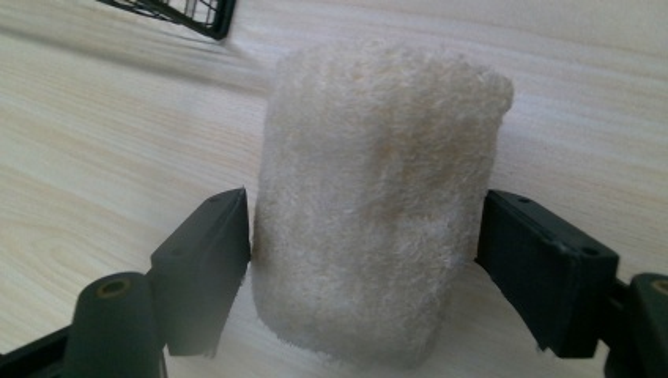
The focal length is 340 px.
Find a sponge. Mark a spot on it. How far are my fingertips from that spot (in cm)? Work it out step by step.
Where the fingertips would meet: pixel (360, 208), depth ≈ 11.2 cm
Sponge: pixel (386, 112), depth ≈ 6.9 cm
Ahead = object depth - fingertip depth = 6.9 - 11.2 = -4.3 cm
Right of the fingertips ≈ 0.2 cm
Down from the fingertips ≈ -2.2 cm
Distance = √(ahead² + right² + down²) = √((-4.3)² + 0.2² + (-2.2)²) = 4.8 cm
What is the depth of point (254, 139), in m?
0.15
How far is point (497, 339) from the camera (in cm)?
13.1
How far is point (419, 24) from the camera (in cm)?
12.8
